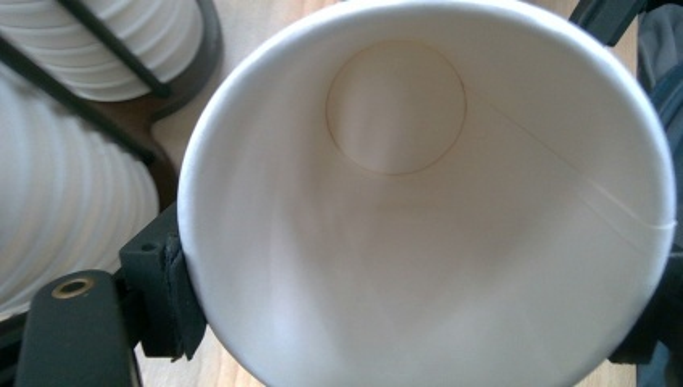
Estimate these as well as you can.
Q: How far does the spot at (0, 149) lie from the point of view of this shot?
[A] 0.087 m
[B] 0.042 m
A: A
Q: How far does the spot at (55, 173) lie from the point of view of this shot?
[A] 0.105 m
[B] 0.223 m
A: A
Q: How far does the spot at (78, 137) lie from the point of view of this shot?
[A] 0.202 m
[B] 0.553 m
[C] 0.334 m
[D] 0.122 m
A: D
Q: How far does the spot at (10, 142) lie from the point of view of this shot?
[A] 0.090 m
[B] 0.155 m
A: A
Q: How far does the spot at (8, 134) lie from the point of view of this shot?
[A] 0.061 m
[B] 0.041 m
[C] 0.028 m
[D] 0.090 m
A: D
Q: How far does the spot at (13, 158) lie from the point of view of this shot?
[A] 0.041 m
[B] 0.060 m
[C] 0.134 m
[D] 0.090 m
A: D
